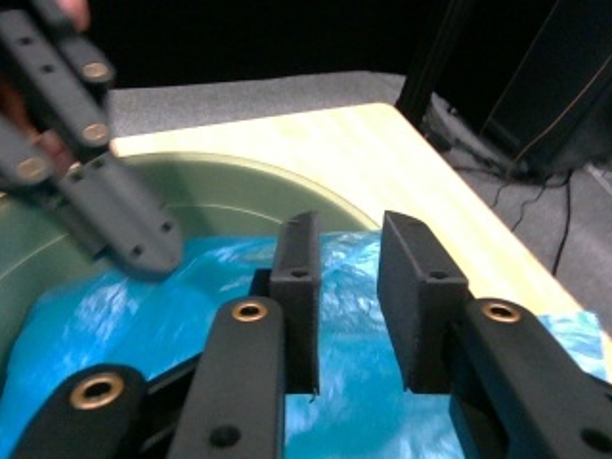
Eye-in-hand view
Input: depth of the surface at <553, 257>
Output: 1365 millimetres
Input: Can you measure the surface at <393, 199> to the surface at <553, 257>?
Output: 1117 millimetres
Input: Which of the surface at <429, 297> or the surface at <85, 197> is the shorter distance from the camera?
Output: the surface at <429, 297>
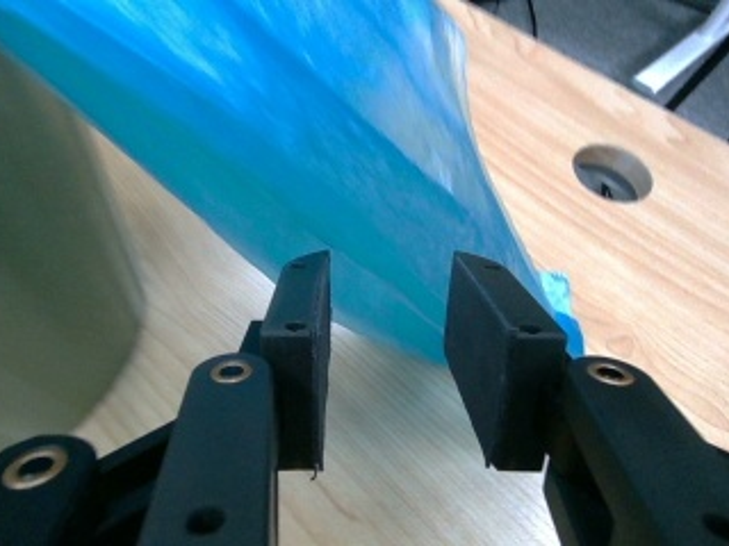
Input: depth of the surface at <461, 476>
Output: 215 millimetres
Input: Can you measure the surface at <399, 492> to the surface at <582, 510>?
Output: 156 millimetres
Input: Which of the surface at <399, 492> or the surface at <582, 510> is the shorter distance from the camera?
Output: the surface at <582, 510>
